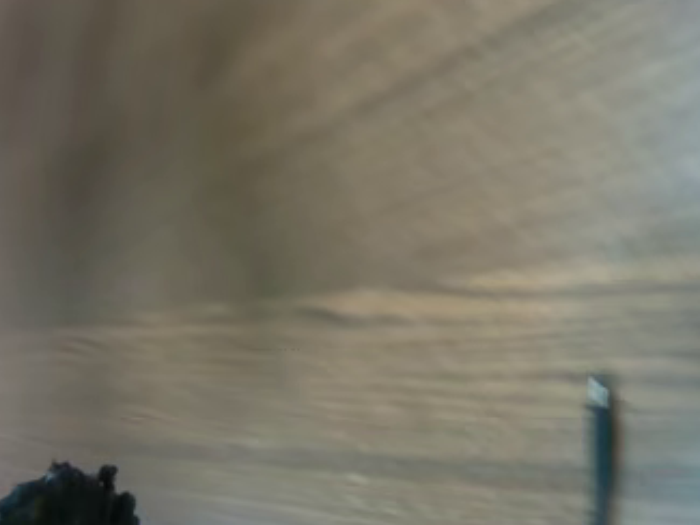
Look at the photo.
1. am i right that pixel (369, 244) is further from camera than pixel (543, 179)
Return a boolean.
True
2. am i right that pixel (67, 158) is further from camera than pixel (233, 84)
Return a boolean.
True
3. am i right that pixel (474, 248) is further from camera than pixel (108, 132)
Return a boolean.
False
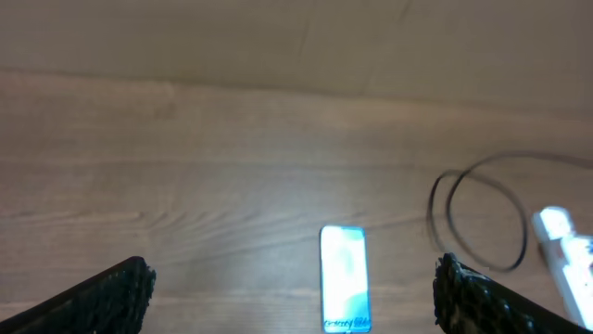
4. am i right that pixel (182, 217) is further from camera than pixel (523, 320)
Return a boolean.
True
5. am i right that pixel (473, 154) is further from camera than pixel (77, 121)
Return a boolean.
True
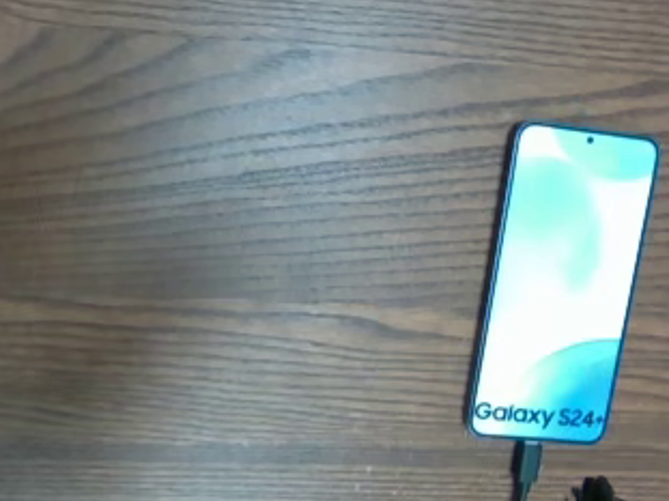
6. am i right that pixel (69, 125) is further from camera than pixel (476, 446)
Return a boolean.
False
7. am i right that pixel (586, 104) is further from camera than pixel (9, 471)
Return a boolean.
True
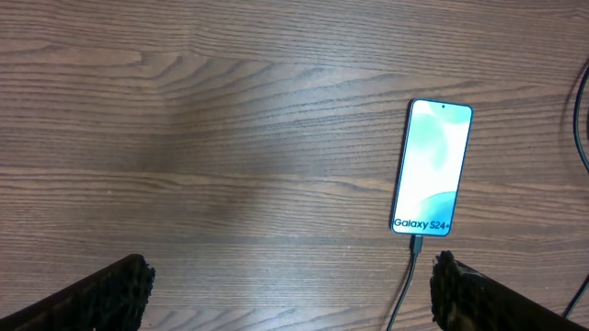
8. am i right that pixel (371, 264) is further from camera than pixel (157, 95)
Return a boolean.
True
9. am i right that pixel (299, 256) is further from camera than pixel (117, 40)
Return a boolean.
True
